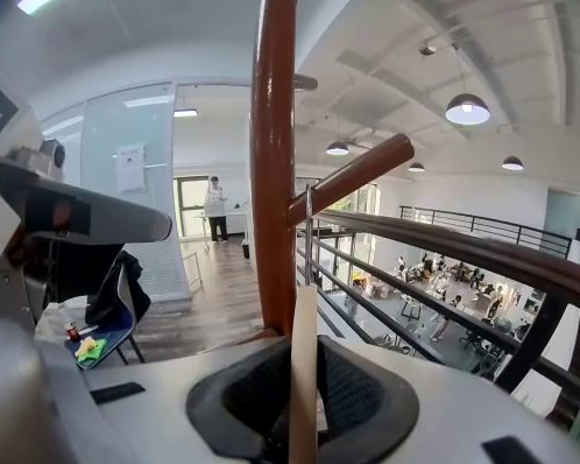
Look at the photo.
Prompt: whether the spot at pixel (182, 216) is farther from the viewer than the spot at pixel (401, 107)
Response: Yes.

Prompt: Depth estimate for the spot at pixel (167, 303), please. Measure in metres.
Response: 1.77 meters.

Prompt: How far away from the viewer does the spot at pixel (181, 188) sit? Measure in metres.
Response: 4.34 meters.

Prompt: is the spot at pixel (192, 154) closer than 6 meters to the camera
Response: Yes.

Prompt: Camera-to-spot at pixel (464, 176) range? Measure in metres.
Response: 3.76 meters.

